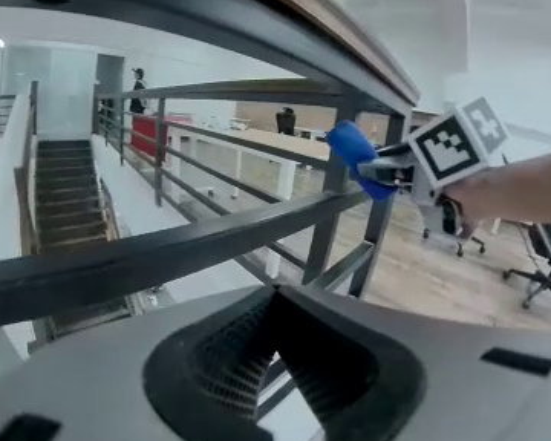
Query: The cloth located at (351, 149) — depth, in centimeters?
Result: Looks like 34.4cm.
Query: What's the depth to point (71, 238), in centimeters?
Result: 322.4cm or so.
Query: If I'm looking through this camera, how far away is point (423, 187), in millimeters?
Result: Its depth is about 244mm.
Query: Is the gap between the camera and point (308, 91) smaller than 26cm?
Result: nope
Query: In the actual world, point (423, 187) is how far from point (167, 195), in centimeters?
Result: Around 165.4cm, point to point.
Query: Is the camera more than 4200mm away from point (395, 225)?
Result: nope
